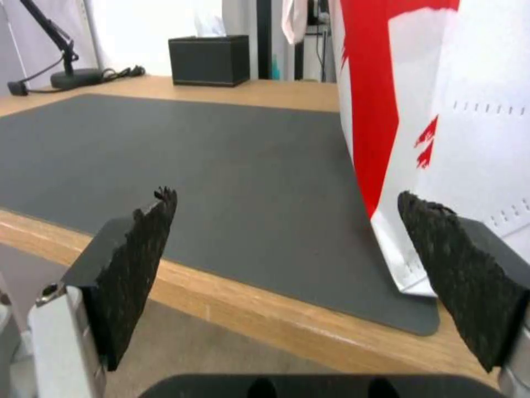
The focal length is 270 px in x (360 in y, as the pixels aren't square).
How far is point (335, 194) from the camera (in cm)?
30.9
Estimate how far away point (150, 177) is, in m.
0.352
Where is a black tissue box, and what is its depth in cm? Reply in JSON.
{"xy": [203, 61], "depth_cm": 74.6}
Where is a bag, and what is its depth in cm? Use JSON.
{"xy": [433, 72], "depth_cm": 15.4}
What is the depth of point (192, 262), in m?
0.236
